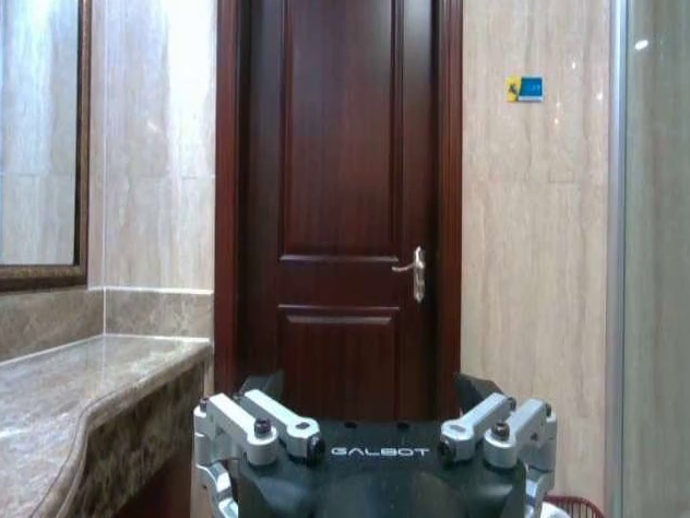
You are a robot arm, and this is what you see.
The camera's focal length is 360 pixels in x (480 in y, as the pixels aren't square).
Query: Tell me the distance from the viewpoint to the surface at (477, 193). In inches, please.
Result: Approx. 47.7in
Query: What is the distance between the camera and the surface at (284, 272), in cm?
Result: Approx. 130.7cm
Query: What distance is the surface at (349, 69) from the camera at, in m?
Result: Approx. 1.333m
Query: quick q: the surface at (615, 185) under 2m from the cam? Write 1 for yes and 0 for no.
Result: 1
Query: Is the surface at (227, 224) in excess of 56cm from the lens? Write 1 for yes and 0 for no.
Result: 1
